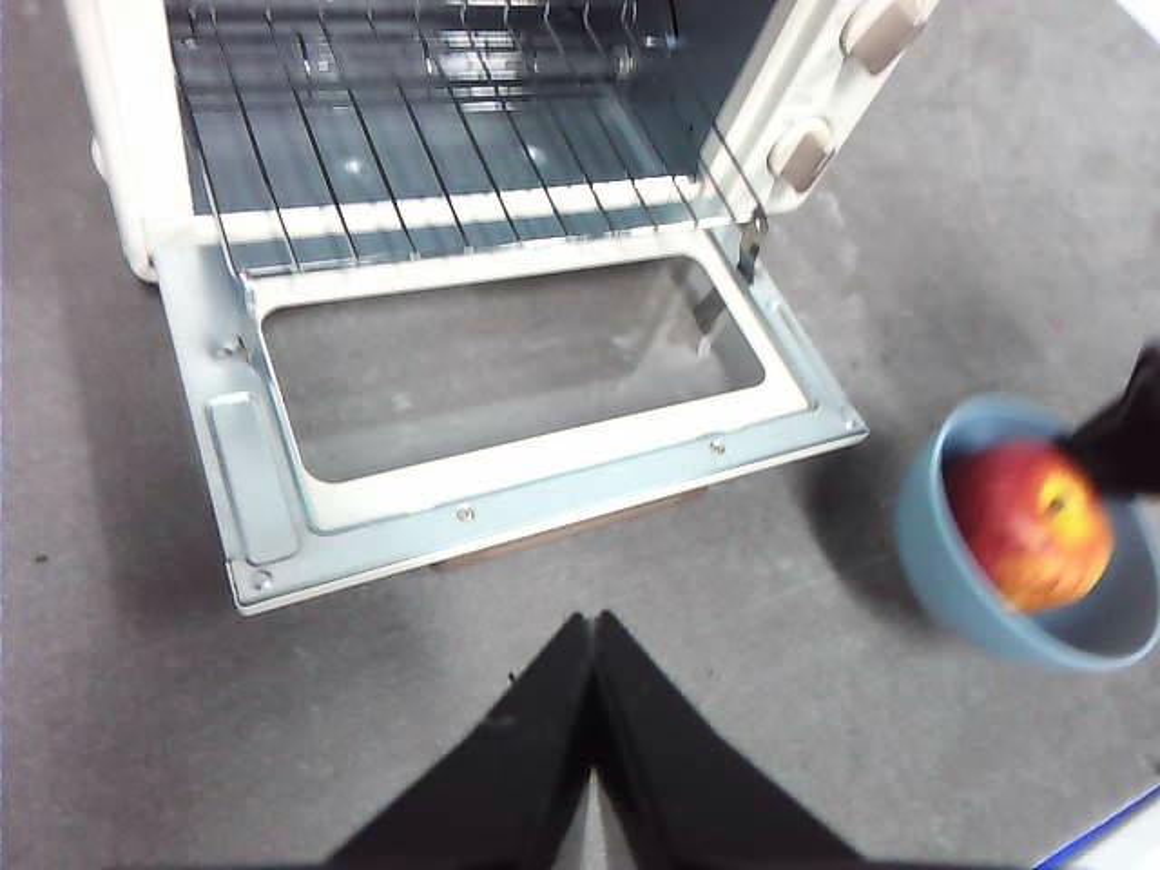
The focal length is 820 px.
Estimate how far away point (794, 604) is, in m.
0.40
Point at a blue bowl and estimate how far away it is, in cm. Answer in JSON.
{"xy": [1101, 633], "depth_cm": 37.7}
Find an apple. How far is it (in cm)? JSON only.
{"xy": [1028, 512], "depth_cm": 37.3}
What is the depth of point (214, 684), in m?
0.31
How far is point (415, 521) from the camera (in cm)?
31.6
